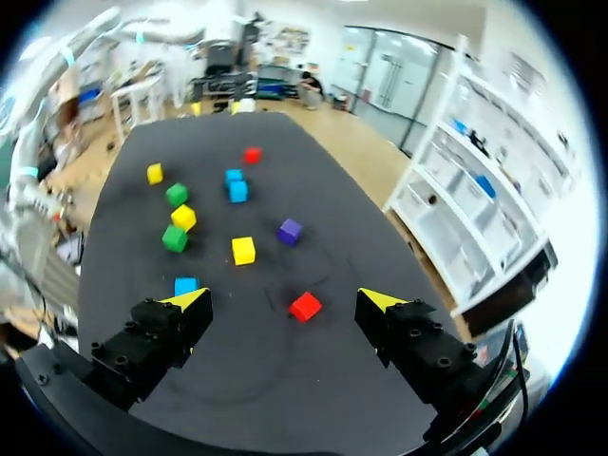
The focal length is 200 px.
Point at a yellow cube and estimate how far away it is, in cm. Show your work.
Position in the image: (243, 249)
Edges: (242, 237), (245, 263)
Size in the image = sqrt((245 - 242)**2 + (263 - 237)**2) = 26 px
Physical size ~ 3.9 cm
Distance = focal length * physical size / size in the image = 200 * 3.9 / 26 = 30.0 cm
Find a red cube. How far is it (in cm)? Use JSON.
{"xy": [305, 308], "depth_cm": 25.0}
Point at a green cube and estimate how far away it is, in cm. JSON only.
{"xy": [174, 237], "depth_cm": 27.5}
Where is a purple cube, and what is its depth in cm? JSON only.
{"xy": [290, 230], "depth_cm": 33.7}
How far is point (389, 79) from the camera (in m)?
3.04
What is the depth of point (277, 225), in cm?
37.7
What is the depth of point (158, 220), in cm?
32.2
